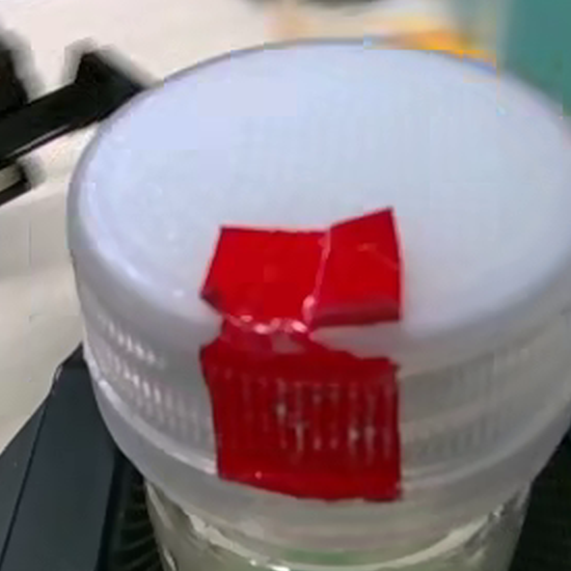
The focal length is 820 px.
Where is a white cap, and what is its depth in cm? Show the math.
Position in the image: (302, 136)
Endpoints: (338, 44), (338, 547)
Span in pixels = 547 − 44 = 503 px
Real span ≈ 4.1 cm
Distance from the camera = focal length × real span ÷ span in pixels = 820 × 4.1 ÷ 503 = 6.7 cm
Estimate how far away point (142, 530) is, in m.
0.068
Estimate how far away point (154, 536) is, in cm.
7.2
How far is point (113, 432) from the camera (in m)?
0.065
